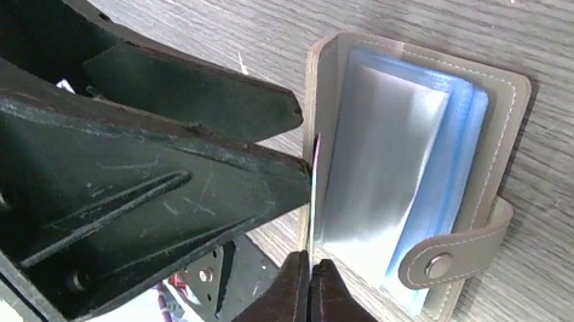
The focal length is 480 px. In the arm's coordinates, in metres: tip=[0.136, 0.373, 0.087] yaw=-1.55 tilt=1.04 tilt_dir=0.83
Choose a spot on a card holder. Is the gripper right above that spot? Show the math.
Card holder: pixel (434, 265)
Going straight down, the gripper lands at: (430, 234)
Gap right in the picture ≈ 0.023 m
Gap up in the picture ≈ 0.000 m
Picture right, in the arm's axes = (cos(yaw), sin(yaw)) = (cos(-1.55), sin(-1.55)) = (0.021, -1.000)
Picture up, in the arm's axes = (-sin(yaw), cos(yaw)) = (1.000, 0.021)
Move = gap right × picture right + gap up × picture up = 0.023 × (0.021, -1.000) + 0.000 × (1.000, 0.021) = (0.000, -0.023) m
New position = tip + move = (0.136, 0.373) + (0.000, -0.023) = (0.136, 0.350) m
Distance to move = √(0.000² + (-0.023)²) = 0.023 m
Lined up (within 0.02 m)? 0.023 ≥ 0.02, so no
